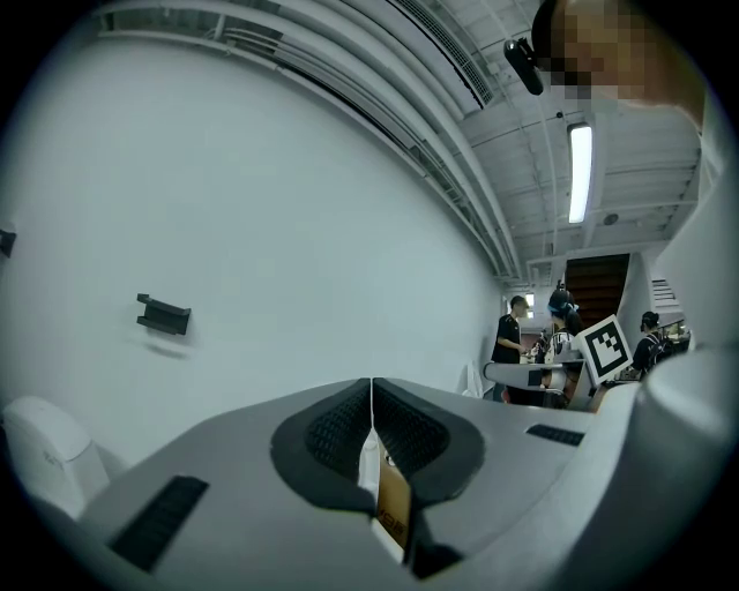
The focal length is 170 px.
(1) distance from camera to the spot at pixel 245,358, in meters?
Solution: 0.535
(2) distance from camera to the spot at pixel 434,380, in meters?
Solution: 1.240
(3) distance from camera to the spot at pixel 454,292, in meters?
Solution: 1.539
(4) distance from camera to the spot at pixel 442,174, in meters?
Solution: 1.306
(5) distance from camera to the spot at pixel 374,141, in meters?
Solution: 1.041
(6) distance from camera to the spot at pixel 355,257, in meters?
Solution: 0.865
